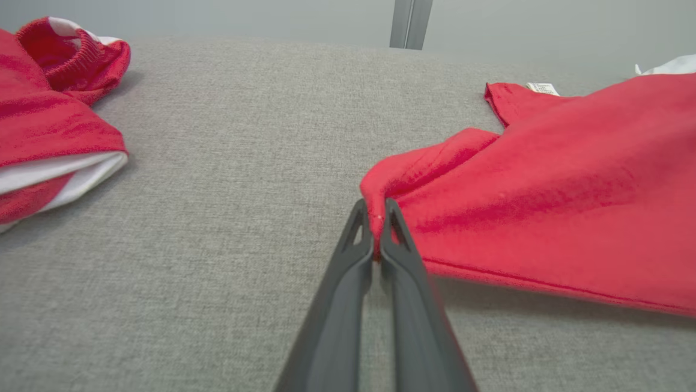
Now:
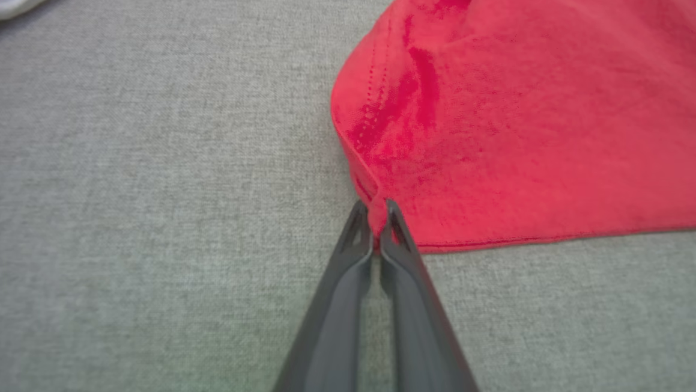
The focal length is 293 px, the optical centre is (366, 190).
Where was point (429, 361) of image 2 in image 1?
on the gripper
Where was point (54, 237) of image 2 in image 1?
out of view
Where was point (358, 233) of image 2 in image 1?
on the gripper
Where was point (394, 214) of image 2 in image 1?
on the gripper
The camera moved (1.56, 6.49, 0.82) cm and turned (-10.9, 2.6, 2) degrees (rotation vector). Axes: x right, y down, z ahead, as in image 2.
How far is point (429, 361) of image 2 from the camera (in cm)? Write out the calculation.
Same point in image 1: it moves with the camera, so can't triangulate
Depth by eye ≈ 5.6 cm
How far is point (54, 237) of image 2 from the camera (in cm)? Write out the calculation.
Same point in image 1: out of view, so can't triangulate
Depth by eye ≈ 8.6 cm
